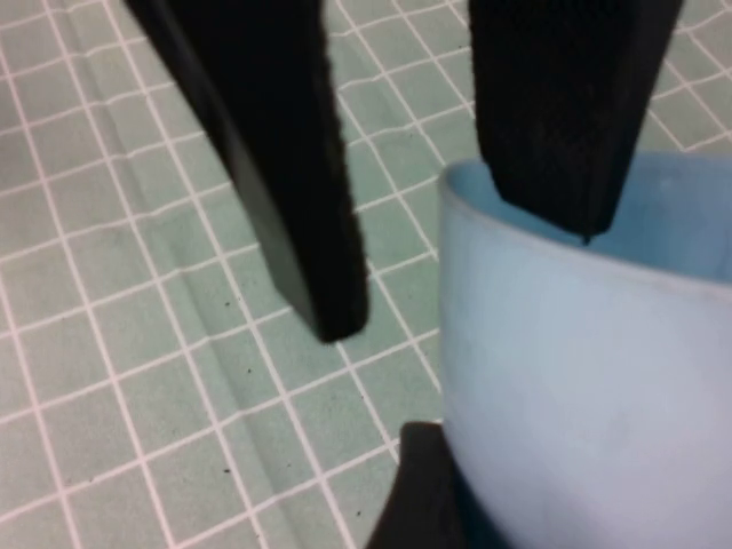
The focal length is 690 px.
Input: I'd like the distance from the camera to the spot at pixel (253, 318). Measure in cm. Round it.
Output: 37 centimeters
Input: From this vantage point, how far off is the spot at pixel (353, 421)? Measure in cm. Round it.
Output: 35 centimeters
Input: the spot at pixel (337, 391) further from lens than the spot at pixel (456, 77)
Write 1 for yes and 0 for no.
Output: 0
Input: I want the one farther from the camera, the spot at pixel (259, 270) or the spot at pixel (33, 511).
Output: the spot at pixel (259, 270)
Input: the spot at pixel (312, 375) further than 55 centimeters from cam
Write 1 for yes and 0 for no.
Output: 0
